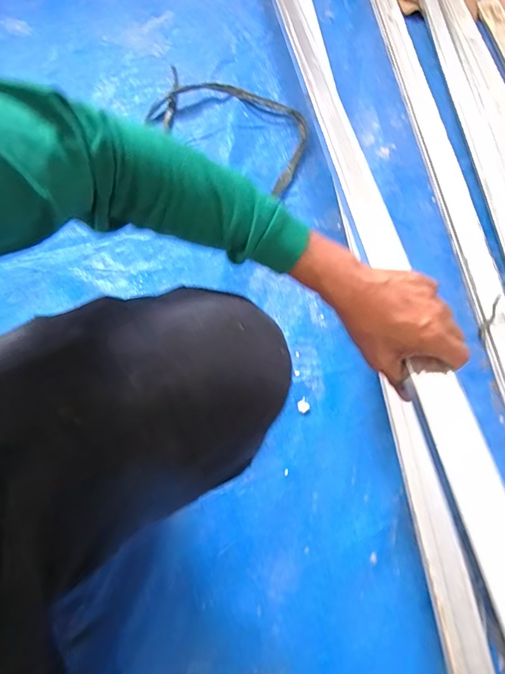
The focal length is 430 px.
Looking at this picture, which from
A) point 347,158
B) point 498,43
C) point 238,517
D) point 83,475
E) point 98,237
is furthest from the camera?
point 498,43

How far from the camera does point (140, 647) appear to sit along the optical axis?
608 mm

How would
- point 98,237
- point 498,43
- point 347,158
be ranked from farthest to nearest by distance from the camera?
point 498,43
point 98,237
point 347,158

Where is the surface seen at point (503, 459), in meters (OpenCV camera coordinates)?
(0.376, 0.176, 0.670)

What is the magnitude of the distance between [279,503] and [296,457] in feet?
0.21

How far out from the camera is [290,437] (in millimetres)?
678

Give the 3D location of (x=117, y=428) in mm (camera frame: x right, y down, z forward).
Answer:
(-90, 57, 314)

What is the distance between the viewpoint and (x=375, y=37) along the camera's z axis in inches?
35.28

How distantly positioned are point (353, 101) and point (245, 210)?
0.64 metres

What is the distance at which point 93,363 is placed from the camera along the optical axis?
316 millimetres

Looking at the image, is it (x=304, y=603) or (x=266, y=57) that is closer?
(x=304, y=603)

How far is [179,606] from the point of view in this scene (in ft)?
2.03

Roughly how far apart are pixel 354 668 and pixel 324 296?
48.0 centimetres

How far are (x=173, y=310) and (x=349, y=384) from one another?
44.0 cm

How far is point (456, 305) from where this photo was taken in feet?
2.34

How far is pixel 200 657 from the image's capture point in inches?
24.00

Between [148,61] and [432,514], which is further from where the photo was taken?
[148,61]

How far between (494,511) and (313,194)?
58.6cm

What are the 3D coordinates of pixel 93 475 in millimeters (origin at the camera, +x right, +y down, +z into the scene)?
(-107, 89, 322)

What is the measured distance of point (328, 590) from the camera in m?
0.63

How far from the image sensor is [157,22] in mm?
918

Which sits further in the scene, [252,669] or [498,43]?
[498,43]

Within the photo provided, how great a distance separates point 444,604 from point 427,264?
0.48m
